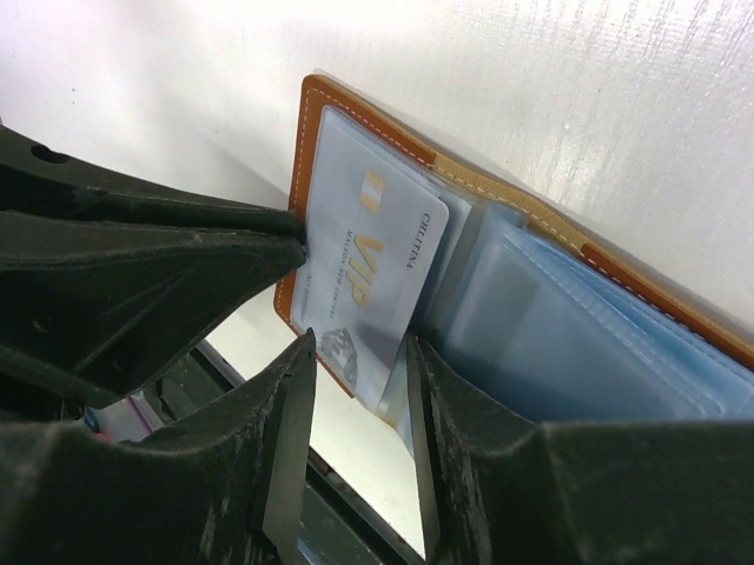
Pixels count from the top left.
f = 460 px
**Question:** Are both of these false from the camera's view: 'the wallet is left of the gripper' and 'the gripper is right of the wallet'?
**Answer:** Yes

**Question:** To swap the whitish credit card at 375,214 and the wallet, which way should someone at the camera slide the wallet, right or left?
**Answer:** Left

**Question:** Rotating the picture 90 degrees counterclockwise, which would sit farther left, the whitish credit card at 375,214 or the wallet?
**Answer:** The whitish credit card

